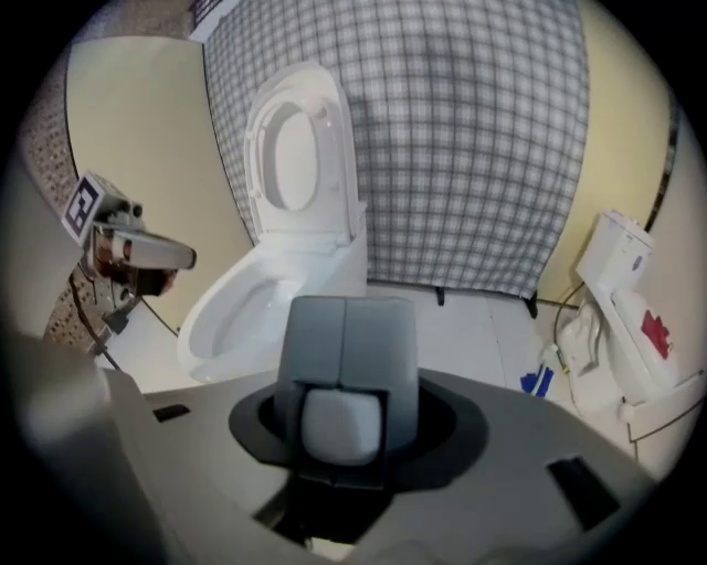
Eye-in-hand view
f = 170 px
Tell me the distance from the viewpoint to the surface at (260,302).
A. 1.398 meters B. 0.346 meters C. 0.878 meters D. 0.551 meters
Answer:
D
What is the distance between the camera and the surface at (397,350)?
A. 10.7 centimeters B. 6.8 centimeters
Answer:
B
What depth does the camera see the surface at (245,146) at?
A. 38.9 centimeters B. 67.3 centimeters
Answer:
A
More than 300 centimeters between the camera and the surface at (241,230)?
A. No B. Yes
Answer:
A
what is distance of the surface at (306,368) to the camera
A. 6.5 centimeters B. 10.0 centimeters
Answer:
A
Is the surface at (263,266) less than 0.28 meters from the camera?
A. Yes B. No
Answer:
B
